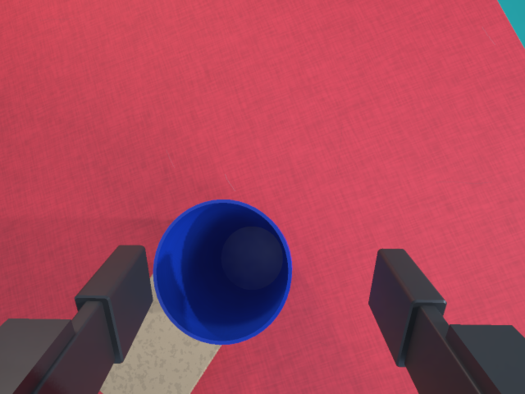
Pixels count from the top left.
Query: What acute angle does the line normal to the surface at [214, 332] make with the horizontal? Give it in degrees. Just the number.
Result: 1
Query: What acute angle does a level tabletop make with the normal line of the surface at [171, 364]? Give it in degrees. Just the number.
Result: 90
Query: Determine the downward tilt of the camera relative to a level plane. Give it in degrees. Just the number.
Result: 80
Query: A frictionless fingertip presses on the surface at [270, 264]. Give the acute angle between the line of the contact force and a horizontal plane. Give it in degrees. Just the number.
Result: 90
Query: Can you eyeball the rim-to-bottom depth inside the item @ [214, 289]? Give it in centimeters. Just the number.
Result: 9.7
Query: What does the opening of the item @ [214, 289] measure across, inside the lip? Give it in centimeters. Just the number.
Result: 6.5
